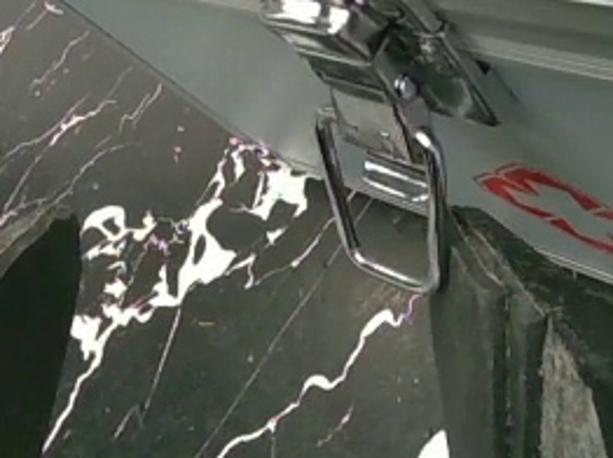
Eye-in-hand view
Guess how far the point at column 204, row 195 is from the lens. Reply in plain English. It's 29.7 centimeters away.
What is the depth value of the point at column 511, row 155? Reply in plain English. Approximately 15.2 centimeters.
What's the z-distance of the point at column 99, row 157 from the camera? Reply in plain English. Depth: 33.8 centimeters.
